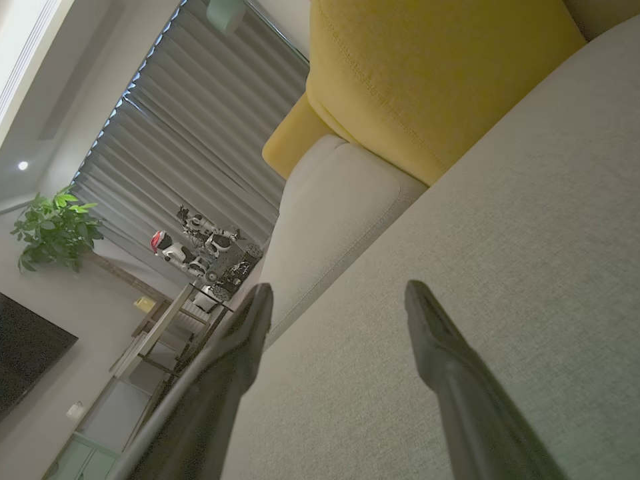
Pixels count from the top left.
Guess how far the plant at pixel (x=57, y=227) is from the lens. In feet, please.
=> 10.0
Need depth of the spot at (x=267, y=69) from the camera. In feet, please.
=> 11.4
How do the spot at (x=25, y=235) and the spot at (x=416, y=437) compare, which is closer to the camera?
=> spot at (x=416, y=437)
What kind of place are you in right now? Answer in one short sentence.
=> I am in an indoor room that looks like a living room.
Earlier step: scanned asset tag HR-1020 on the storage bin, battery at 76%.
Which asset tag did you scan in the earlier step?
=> HR-1020
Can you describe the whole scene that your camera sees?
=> The view is tilted and shows a light grey fabric sofa with yellow cushions up close, with my two gripper fingers in front of it. Behind it are grey curtains, a leafy green plant, and some robot-like machinery near the curtains. A dark screen-like panel is on the left, and a small light shines in the ceiling.
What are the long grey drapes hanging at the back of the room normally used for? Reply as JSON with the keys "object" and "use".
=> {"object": "curtain", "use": "covering a window to block light and give privacy"}
